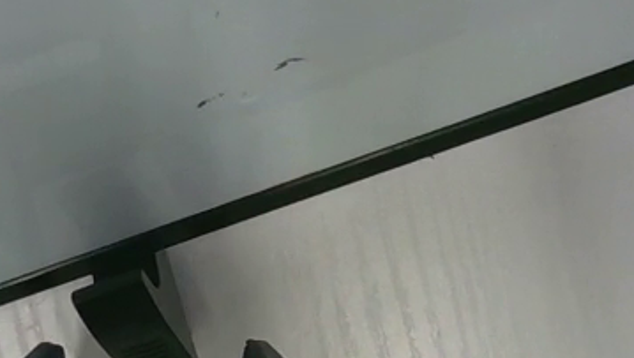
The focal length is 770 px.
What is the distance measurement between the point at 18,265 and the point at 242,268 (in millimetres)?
50

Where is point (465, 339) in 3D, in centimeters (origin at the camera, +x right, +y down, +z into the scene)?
(3.0, 3.4, 16.5)

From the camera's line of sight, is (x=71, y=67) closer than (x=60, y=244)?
Yes

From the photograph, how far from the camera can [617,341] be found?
0.169m

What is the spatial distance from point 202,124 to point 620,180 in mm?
96

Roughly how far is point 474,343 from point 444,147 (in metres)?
0.045

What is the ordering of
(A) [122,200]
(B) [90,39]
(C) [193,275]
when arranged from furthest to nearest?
(C) [193,275]
(A) [122,200]
(B) [90,39]

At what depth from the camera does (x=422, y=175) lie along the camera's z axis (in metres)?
0.168

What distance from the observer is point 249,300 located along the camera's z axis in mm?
161

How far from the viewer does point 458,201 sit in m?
0.168

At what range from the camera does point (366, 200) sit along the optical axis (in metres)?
0.166

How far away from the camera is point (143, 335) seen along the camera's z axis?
0.432 ft

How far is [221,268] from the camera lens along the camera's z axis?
161mm

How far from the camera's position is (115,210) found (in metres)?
0.127

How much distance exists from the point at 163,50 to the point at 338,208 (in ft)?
0.225

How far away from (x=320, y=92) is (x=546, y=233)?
0.070m

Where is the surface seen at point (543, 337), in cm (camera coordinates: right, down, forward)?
(4.6, 3.3, 16.7)

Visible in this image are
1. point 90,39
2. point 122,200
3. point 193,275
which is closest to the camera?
point 90,39

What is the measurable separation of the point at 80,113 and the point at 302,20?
0.034 m

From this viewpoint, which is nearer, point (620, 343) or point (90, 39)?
point (90, 39)

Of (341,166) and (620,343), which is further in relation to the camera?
(620,343)

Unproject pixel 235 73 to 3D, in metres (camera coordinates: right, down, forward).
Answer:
(-0.012, -0.015, 0.114)

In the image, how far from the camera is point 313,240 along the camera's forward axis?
16.4cm
